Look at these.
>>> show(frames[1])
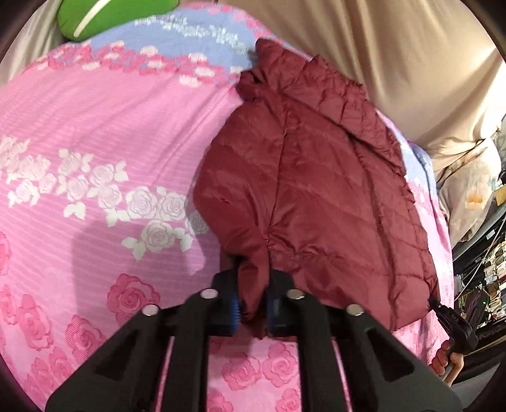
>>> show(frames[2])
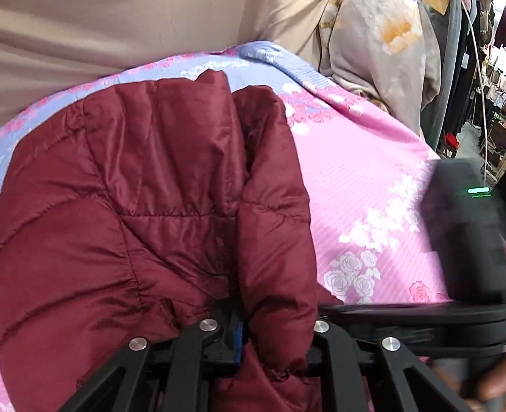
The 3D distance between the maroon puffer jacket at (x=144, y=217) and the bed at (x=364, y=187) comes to 28 cm.
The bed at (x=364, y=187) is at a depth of 30 cm.
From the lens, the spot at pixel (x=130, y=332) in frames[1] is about 5 cm away.
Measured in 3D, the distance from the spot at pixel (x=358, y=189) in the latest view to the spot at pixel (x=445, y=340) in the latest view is 25 cm.
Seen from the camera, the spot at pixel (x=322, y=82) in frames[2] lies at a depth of 48 cm.
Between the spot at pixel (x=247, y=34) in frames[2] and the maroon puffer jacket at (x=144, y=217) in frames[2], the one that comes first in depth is the maroon puffer jacket at (x=144, y=217) in frames[2].
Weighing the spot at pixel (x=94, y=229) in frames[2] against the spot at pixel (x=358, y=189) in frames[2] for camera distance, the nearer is the spot at pixel (x=94, y=229) in frames[2].
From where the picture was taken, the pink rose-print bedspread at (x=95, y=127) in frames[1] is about 14 cm away.
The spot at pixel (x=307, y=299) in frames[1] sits 7 cm from the camera.
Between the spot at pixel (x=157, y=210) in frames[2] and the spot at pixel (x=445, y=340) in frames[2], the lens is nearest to the spot at pixel (x=445, y=340) in frames[2].
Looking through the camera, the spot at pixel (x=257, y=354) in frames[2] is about 8 cm away.
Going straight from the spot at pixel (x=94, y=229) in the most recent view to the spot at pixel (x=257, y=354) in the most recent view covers 13 cm.
